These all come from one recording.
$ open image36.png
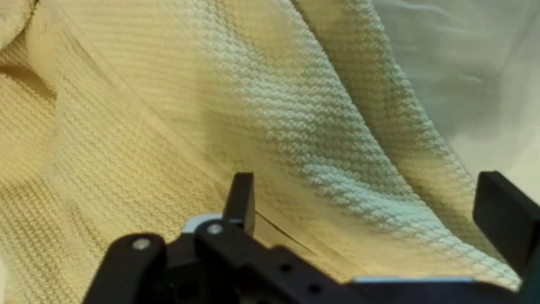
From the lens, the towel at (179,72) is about 7 inches away.
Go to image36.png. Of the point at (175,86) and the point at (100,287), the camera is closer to the point at (100,287).
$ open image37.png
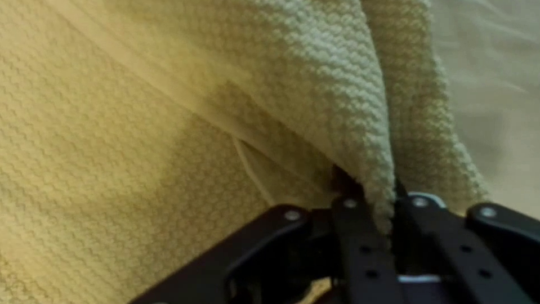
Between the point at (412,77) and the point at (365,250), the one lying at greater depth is the point at (412,77).
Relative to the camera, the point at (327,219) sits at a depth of 5 inches.
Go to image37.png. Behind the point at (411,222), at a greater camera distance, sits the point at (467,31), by 2 inches.
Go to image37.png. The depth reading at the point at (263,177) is 6 inches.
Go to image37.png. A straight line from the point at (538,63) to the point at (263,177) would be 5 inches long.
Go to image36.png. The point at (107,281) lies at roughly 4 inches from the camera.
